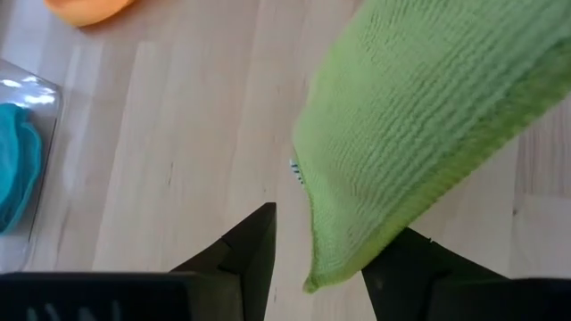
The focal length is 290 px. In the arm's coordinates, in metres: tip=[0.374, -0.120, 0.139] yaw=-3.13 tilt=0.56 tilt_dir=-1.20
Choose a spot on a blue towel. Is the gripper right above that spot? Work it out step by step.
Blue towel: at (20, 141)
Spot straight below the gripper: (336, 214)
Offset right in the image ≈ -0.347 m
Offset up in the image ≈ 0.080 m
Image right, in the arm's axes = (cos(yaw), sin(yaw)) = (cos(-3.13), sin(-3.13)) = (-1.000, -0.012)
Image up, in the arm's axes = (-sin(yaw), cos(yaw)) = (0.012, -1.000)
Move = offset right × image right + offset up × image up = -0.347 × (-1.000, -0.012) + 0.080 × (0.012, -1.000) = (0.348, -0.076) m
Goal = tip + move = (0.374, -0.120) + (0.348, -0.076) = (0.722, -0.196) m
Distance to move = √(0.348² + (-0.076)²) = 0.356 m
Lined up (within 0.02 m)? 0.356 ≥ 0.02, so no
